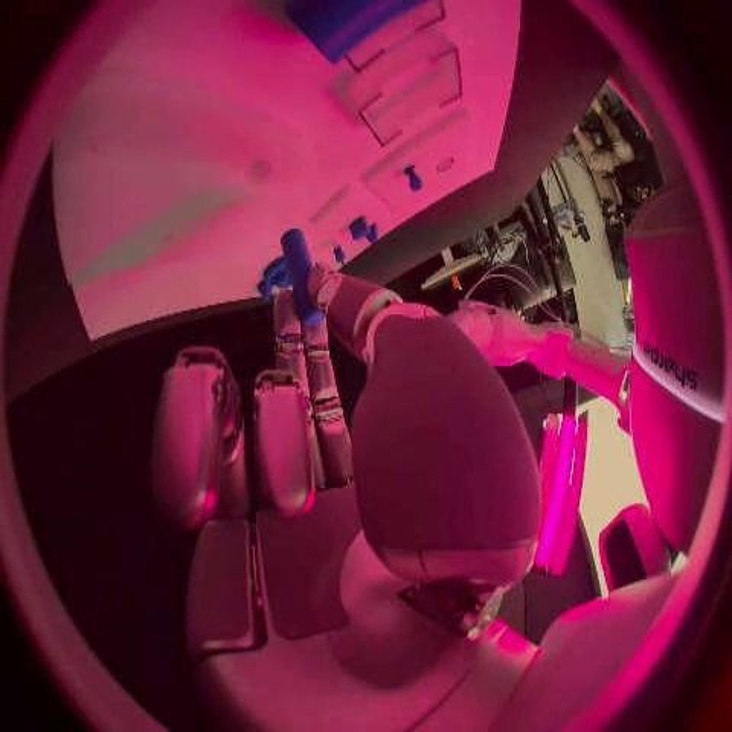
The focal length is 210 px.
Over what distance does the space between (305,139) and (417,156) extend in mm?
112

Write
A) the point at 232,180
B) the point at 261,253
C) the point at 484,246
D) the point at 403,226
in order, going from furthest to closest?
the point at 484,246, the point at 403,226, the point at 261,253, the point at 232,180

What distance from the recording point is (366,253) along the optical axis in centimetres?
37.9

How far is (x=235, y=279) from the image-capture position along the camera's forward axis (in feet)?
0.712

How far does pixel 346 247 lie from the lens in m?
0.295

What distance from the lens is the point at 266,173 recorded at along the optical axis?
11.1 centimetres

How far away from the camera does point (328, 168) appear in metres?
0.137

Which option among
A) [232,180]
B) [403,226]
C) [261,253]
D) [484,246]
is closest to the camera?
[232,180]

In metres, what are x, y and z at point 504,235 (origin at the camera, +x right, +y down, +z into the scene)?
(0.960, -0.700, 1.068)

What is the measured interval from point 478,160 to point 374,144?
0.170m

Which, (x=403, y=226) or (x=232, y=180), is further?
(x=403, y=226)

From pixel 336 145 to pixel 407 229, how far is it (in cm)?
26.7

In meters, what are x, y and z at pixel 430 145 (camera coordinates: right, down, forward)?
(0.066, -0.167, 0.144)

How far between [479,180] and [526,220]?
0.474 m

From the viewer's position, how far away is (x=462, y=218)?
407mm

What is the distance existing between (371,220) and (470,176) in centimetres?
16.1

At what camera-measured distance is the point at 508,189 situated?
0.312 meters

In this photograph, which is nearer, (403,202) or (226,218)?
(226,218)

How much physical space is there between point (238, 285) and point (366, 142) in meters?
0.208

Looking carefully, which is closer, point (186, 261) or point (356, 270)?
point (186, 261)

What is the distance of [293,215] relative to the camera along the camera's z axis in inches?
6.81

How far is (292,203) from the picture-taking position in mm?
157

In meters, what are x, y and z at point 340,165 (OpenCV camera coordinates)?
(-0.017, -0.134, 0.140)
